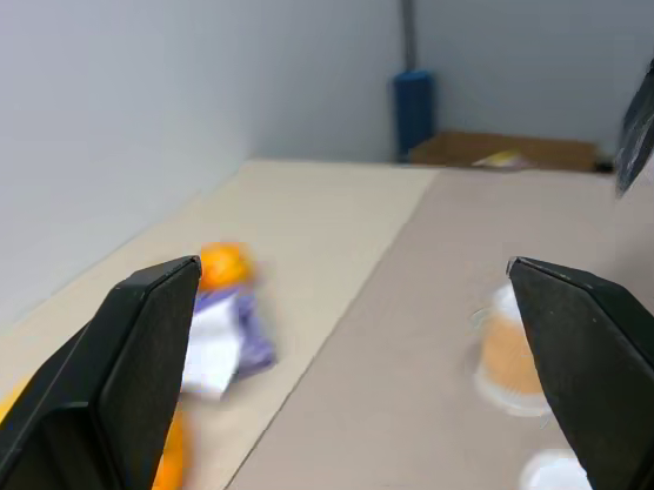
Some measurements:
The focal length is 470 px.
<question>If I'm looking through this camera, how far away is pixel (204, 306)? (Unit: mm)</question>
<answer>Around 435 mm.</answer>
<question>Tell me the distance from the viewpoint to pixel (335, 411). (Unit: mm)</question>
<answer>Around 383 mm.</answer>
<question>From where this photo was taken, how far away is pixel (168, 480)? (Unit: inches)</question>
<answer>Around 12.4 in.</answer>
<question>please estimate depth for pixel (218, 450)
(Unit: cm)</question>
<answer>Around 36.6 cm.</answer>
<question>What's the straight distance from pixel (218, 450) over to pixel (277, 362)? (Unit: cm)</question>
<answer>Around 9.9 cm.</answer>
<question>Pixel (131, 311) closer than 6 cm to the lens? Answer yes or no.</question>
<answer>No.</answer>
